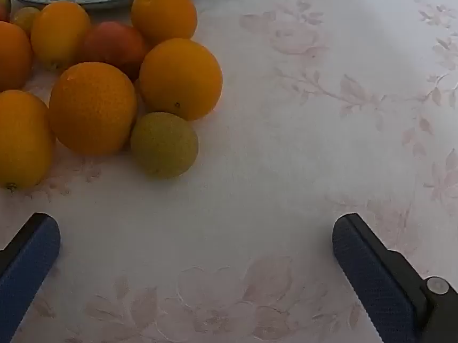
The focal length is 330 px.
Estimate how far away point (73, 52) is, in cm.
14.0
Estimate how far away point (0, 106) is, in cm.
10.8
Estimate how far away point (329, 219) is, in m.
0.115
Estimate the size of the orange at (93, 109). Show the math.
Actual span ≈ 3.4 cm
Edge pixels: (93, 62), (93, 155)
Span in pixels = 155 - 62 = 93 px
